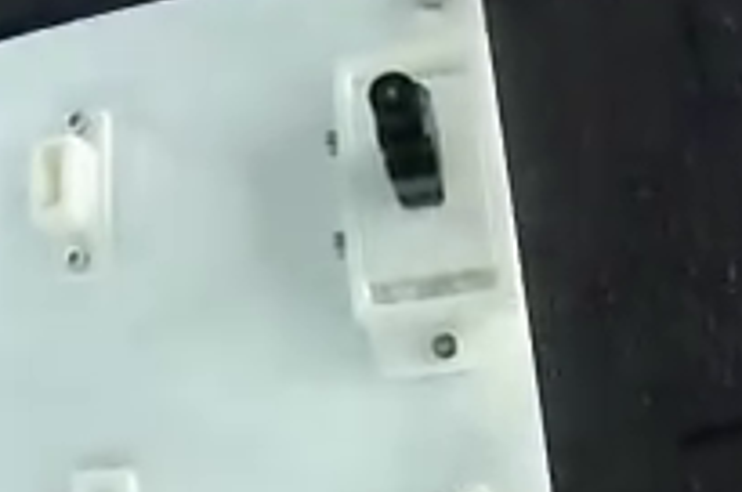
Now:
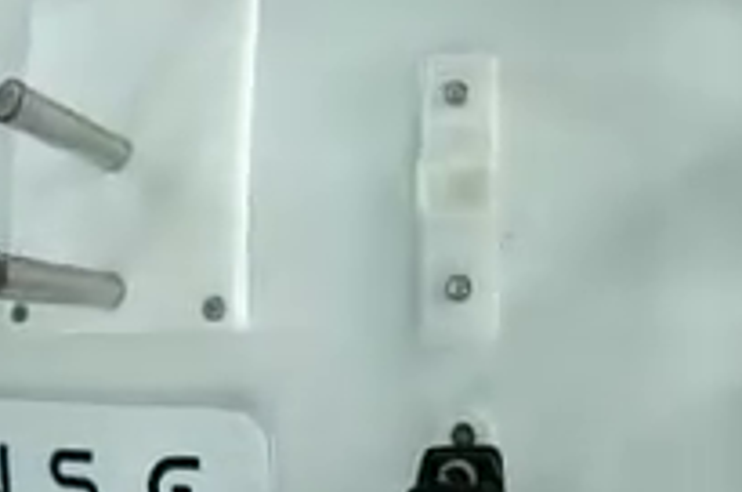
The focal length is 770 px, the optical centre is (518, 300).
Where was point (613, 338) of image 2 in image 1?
out of view
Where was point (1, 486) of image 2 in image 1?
out of view
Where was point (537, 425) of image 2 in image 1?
out of view
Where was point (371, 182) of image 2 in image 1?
out of view
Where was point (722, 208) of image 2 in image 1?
out of view
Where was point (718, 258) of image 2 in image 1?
out of view
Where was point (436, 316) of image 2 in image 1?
out of view
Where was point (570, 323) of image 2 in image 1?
out of view
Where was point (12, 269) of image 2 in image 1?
out of view
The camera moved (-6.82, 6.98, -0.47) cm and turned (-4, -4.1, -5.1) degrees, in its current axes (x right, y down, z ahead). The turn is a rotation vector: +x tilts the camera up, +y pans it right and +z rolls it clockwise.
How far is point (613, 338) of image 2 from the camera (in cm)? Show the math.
In image 1: out of view, so can't triangulate
Depth ≈ 15.5 cm
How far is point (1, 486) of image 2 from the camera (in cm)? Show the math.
In image 1: out of view, so can't triangulate
Depth ≈ 14.8 cm
